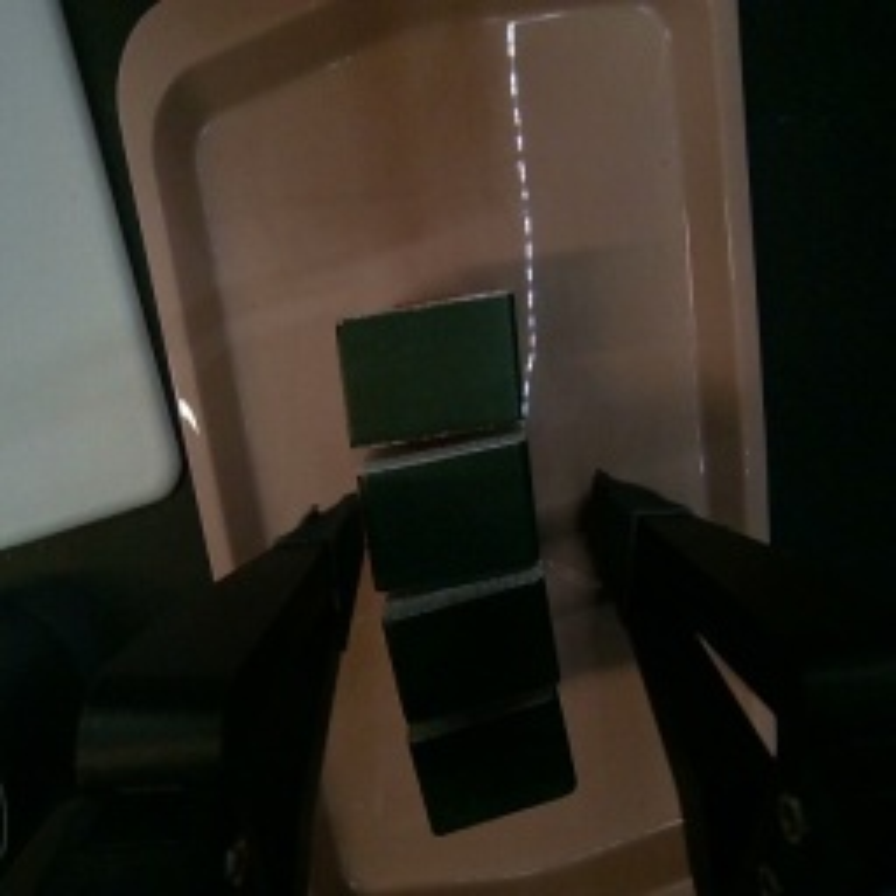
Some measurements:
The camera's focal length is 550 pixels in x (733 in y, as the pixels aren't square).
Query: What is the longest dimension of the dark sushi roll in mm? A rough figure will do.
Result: 37
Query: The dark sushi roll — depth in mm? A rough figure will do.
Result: 124
